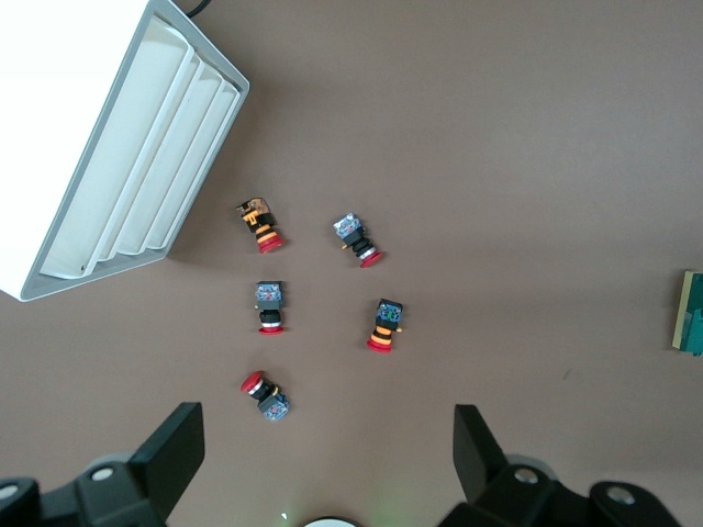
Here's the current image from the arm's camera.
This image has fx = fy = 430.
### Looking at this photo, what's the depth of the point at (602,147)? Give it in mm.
Its depth is about 612 mm.

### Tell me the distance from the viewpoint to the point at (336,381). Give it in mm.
Maybe 672 mm.

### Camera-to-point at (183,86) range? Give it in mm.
Looks like 445 mm.

